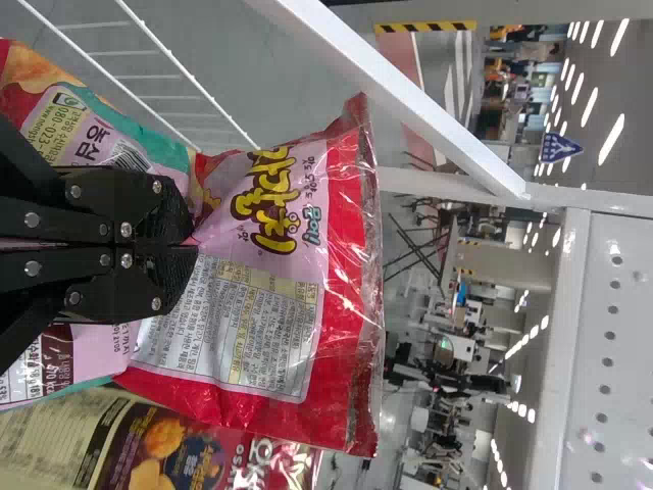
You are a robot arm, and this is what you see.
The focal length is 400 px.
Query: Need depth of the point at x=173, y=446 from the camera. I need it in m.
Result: Around 0.255 m
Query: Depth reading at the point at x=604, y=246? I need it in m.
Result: Around 0.245 m
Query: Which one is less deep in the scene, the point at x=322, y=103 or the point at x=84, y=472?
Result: The point at x=84, y=472
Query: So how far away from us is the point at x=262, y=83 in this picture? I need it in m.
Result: Around 2.051 m
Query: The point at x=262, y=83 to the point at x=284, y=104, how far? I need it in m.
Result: Around 0.235 m
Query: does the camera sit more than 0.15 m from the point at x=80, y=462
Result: Yes
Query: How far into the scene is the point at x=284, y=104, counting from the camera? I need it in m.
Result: Around 2.267 m
